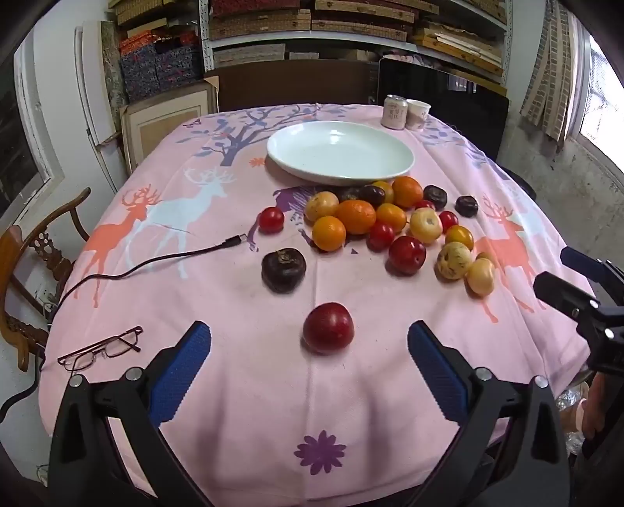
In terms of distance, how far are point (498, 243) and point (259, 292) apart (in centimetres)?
33.9

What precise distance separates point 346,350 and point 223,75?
1383 millimetres

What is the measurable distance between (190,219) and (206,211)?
2.6cm

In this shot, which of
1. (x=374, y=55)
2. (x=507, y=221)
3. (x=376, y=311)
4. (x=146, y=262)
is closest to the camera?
(x=376, y=311)

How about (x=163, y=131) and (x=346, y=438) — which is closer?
(x=346, y=438)

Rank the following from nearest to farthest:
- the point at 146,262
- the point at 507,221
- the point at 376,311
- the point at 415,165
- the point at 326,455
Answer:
the point at 326,455, the point at 376,311, the point at 146,262, the point at 507,221, the point at 415,165

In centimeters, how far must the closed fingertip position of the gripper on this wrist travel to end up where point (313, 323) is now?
4.3

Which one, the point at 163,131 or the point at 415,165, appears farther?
the point at 163,131

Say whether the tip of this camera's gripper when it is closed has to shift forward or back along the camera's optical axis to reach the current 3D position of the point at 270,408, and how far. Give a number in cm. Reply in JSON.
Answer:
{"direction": "forward", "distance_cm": 2.2}

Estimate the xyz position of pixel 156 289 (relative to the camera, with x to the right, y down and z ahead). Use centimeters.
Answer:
(-16.4, 3.5, 22.2)

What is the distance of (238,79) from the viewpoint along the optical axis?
97.9 centimetres

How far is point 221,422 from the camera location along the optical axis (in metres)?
0.141

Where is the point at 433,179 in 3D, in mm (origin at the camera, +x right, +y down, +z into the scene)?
(228, -142, 379)

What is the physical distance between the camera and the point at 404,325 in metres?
0.203

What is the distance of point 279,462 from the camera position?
121 millimetres

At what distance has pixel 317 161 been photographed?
1.275ft

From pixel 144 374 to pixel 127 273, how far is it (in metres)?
0.233

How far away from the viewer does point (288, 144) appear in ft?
1.353

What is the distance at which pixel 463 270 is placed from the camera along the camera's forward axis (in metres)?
0.214

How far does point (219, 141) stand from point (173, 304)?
0.420 meters

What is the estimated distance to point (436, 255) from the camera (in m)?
0.259

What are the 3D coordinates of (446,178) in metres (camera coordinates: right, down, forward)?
(0.262, -0.150, 0.384)

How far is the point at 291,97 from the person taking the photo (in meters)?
1.087

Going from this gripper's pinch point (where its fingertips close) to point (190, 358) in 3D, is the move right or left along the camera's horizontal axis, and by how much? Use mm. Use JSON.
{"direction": "left", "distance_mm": 49}

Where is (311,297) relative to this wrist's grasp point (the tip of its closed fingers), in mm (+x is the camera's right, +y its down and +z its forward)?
(3, 4, 94)

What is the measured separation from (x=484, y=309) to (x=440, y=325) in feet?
0.219

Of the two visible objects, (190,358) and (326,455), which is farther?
(326,455)
